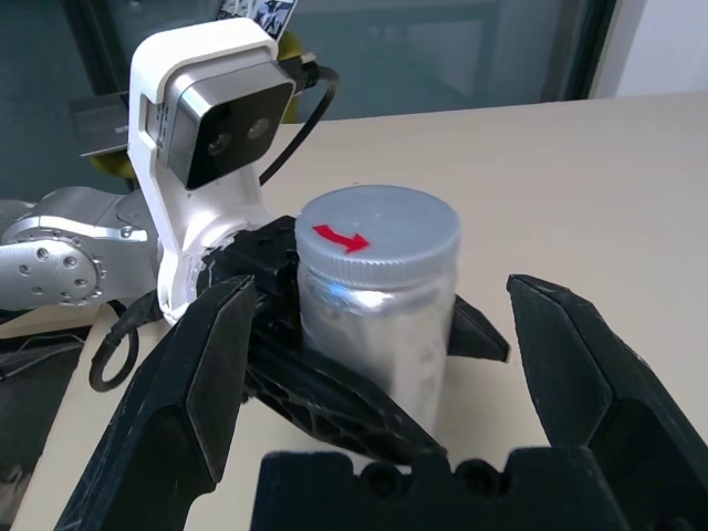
Relative to the camera, point (514, 399) sits at a depth of 26.6 cm.
Relative to the camera, point (646, 453) sits at a depth of 7.2 cm.
Relative to the camera, point (351, 409) sits at a depth of 13.4 cm.
Relative to the camera, point (622, 470) sits at a depth of 7.7 cm.
Relative to the camera, point (142, 227) sits at a depth of 23.8 cm.
Relative to the camera, point (254, 409) sits at a depth of 27.3 cm.
The distance between the camera and point (207, 56) comes out to 14.3 cm.
Going straight from point (622, 470) to point (207, 56) covers 15.5 cm.
